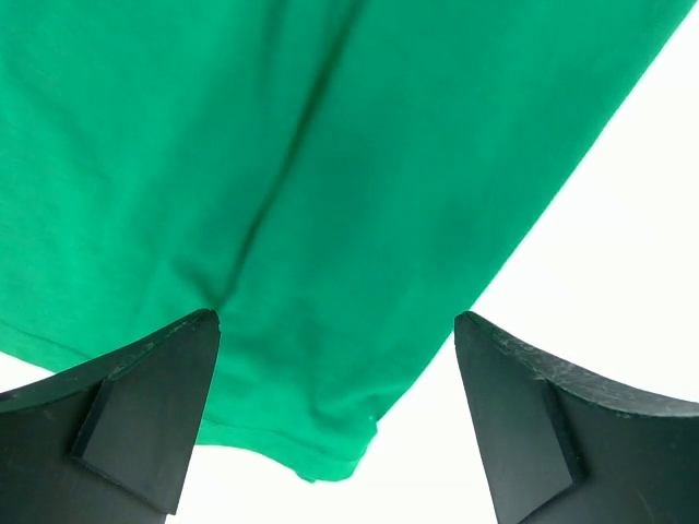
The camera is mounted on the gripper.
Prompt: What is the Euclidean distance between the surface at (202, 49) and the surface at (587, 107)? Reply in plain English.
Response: Around 5.0 in, point to point.

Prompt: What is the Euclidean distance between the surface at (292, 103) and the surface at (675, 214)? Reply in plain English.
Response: Around 6.1 in, point to point.

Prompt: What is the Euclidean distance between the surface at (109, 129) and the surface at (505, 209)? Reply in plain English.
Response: Around 5.7 in, point to point.

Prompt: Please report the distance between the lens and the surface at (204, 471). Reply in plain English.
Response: Around 9.9 in.

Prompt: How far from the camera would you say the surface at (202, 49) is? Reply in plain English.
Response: About 5.3 in.

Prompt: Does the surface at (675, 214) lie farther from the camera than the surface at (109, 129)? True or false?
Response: True

